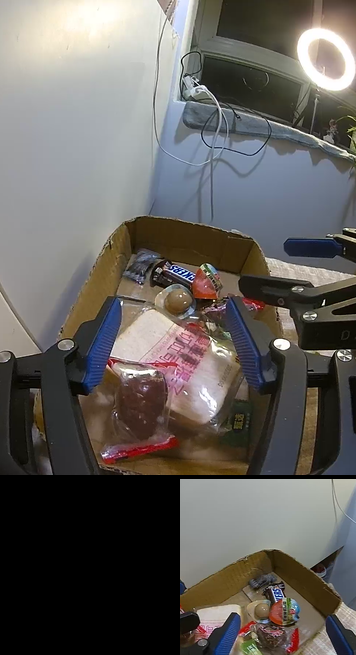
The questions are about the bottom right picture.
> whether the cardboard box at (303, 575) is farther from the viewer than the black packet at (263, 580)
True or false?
False.
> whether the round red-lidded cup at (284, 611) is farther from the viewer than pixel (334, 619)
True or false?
True.
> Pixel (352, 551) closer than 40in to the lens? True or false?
True.
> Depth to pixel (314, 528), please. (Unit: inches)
Around 14.6in.
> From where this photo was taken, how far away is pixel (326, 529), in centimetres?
About 41.5cm.
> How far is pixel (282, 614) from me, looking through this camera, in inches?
7.2in, roughly.
